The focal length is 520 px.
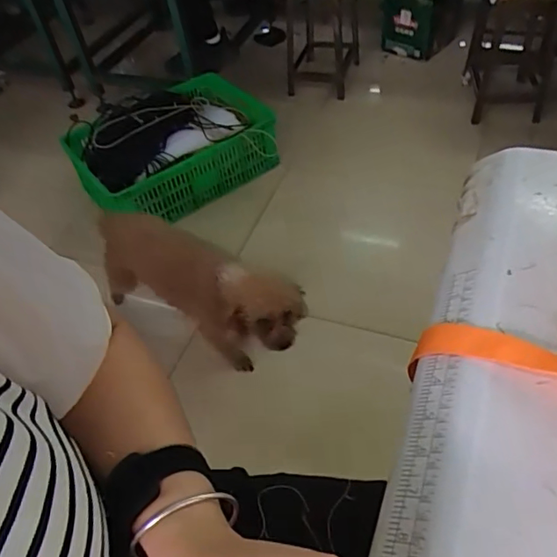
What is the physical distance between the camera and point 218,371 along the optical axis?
1303mm

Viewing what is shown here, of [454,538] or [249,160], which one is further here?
[249,160]

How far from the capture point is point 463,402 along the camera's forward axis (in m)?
0.318

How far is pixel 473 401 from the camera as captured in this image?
1.039 feet

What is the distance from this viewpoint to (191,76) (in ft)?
6.178

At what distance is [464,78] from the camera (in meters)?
2.148

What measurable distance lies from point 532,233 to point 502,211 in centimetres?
3.7

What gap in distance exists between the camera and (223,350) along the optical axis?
51.21 inches

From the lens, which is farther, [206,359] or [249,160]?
[249,160]

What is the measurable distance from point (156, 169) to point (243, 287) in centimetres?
76.8

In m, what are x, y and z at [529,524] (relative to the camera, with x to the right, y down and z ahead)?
(0.129, 0.126, 0.265)

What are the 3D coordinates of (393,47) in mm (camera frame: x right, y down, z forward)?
(527, -1065, 2376)

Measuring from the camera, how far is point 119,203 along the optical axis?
1.502 meters

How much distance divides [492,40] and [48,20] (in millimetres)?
1737

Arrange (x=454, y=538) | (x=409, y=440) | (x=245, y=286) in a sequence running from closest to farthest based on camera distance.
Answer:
1. (x=454, y=538)
2. (x=409, y=440)
3. (x=245, y=286)

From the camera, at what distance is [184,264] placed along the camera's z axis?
49.57 inches

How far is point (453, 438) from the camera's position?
304 mm

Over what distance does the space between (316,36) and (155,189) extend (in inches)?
48.01

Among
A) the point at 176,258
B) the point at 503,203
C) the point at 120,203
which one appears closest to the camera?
the point at 503,203

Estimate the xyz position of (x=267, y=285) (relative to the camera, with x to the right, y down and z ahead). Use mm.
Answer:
(-22, 15, 1045)

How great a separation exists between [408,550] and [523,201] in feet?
0.942

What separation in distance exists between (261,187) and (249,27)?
1171 millimetres

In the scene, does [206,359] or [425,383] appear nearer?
[425,383]
